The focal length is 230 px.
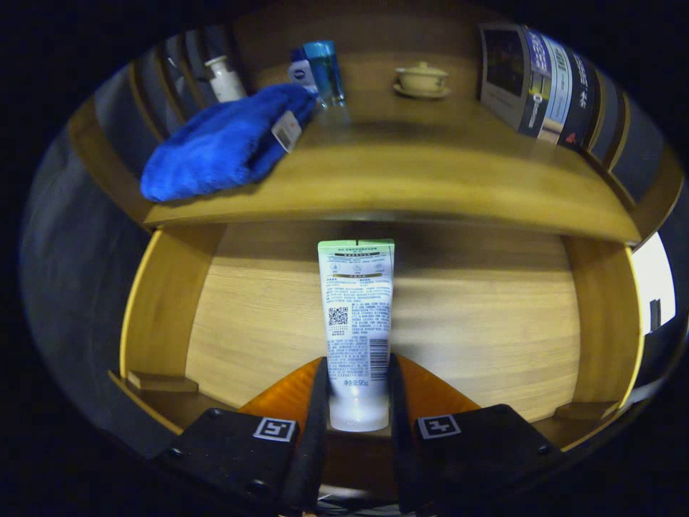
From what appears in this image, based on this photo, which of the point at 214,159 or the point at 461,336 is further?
the point at 461,336

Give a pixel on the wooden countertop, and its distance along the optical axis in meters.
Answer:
(410, 179), 0.152 meters

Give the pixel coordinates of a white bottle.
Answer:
(225, 78)

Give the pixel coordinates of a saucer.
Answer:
(421, 95)

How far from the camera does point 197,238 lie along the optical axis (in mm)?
253

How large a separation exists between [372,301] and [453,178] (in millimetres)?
114

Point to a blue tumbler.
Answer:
(327, 70)

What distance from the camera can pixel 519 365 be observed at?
15.4 cm

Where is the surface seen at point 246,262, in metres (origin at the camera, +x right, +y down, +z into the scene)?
(-0.114, 0.004, 0.258)

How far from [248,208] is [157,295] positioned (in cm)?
16.8

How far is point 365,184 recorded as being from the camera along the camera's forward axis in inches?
6.14

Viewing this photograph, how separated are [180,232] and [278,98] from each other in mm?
198

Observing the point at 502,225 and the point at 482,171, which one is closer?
the point at 502,225

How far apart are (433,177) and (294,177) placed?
105mm

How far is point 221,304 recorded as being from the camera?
9.53 inches

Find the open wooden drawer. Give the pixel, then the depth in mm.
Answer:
(483,315), 186 mm

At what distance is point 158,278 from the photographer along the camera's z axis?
202 mm

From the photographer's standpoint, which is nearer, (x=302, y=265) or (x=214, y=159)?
(x=214, y=159)

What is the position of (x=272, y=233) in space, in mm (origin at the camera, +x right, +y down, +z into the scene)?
(-86, -35, 269)

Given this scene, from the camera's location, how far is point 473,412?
0.188 feet

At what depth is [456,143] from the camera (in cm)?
17.4

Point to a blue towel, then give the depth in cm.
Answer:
(219,148), 14.0 cm

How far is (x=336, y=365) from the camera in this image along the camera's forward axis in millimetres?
119
